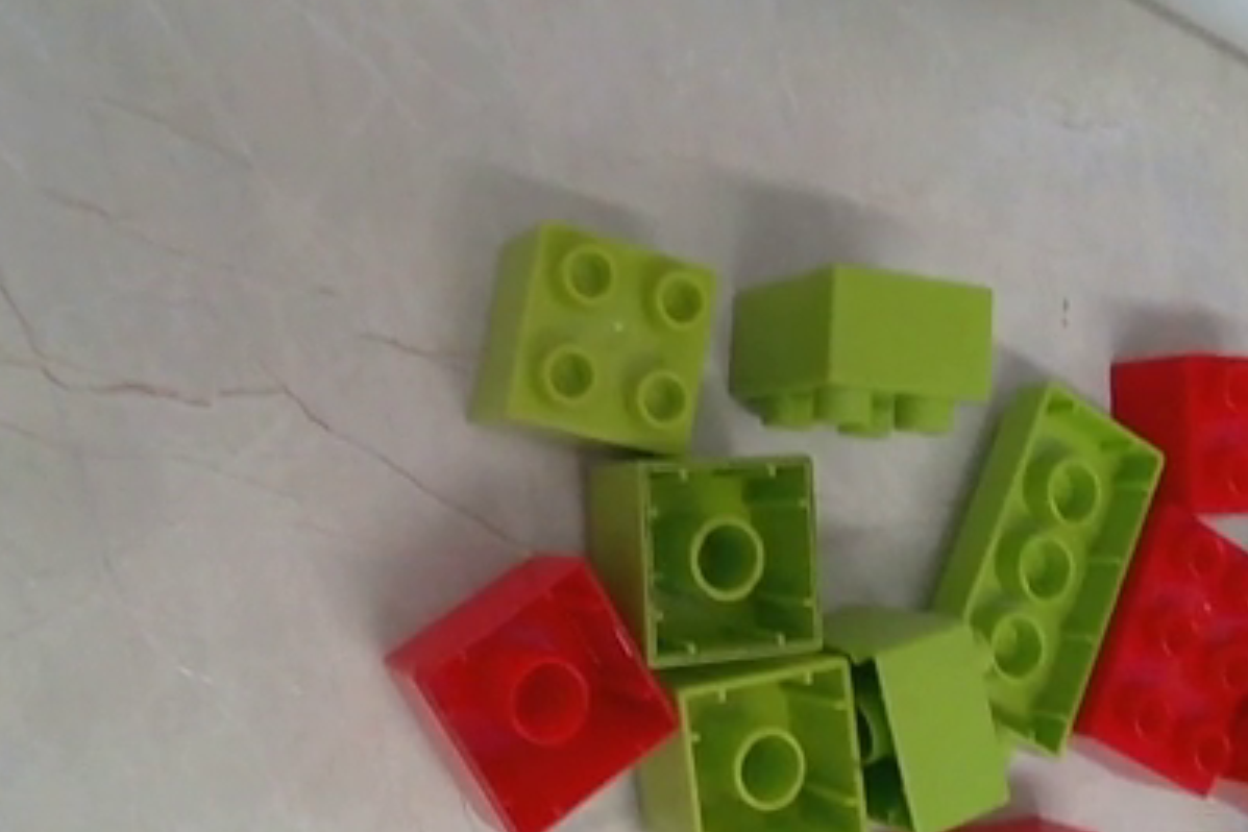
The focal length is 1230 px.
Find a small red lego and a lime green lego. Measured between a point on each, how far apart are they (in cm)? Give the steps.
Small red lego: at (1221, 414), depth ≈ 23.4 cm
Lime green lego: at (595, 351), depth ≈ 19.3 cm
Offset across the image ≈ 12.4 cm
Depth offset = 23.4 − 19.3 = 4.1 cm
Distance = √(offset across the image² + depth offset²) = √(12.4² + 4.1²) = 13.1 cm
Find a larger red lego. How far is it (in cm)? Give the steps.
Location: (539, 702)
Edges: (474, 598), (599, 786)
Apparent size = √((599 − 474)² + (786 − 598)²) = 226 px
Actual size ≈ 3.4 cm
Distance = focal length × actual size ÷ apparent size = 1230 × 3.4 ÷ 226 = 18.5 cm
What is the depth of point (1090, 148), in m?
0.253
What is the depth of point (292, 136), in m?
0.197
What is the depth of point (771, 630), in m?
0.203
